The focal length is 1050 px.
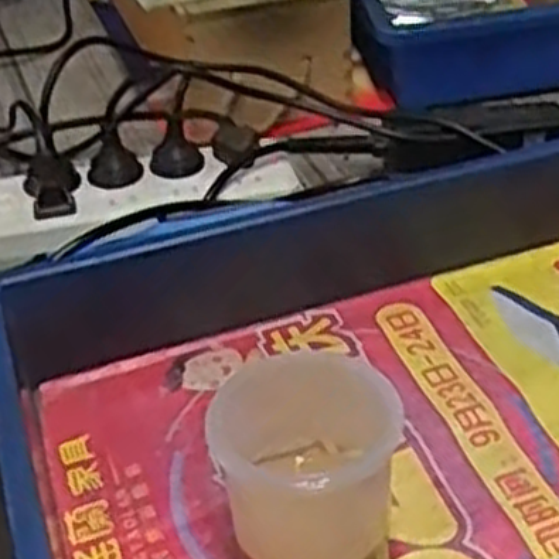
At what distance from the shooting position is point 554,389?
1.756ft

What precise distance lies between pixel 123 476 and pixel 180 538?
0.049m

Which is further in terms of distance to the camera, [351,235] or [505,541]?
[351,235]

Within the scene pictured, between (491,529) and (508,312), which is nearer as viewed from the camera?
(491,529)

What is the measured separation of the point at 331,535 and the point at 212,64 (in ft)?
1.338

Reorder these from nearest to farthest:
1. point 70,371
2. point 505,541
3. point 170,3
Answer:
point 505,541, point 70,371, point 170,3

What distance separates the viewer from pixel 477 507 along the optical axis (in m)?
0.485

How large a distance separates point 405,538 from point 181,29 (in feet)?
1.301

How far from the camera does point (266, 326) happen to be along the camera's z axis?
59.6 cm

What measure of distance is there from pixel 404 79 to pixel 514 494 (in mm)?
368

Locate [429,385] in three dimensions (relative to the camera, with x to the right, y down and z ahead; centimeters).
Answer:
(7.9, 5.6, 54.9)

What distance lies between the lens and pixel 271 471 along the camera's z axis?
0.391 meters

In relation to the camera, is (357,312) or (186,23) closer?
(357,312)

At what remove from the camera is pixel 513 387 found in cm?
53.8

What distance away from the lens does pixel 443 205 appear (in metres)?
0.598

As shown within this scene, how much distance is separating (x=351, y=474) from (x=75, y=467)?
0.182m

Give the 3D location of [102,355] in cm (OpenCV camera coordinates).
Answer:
(-9.5, 4.1, 57.4)

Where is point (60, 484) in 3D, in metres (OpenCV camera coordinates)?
(-0.105, 0.099, 0.511)

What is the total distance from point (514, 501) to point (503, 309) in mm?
134

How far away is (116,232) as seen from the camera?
1.989 ft

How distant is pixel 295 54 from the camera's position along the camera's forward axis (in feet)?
2.457

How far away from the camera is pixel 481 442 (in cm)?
51.5

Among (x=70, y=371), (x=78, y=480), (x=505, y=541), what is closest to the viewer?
(x=505, y=541)
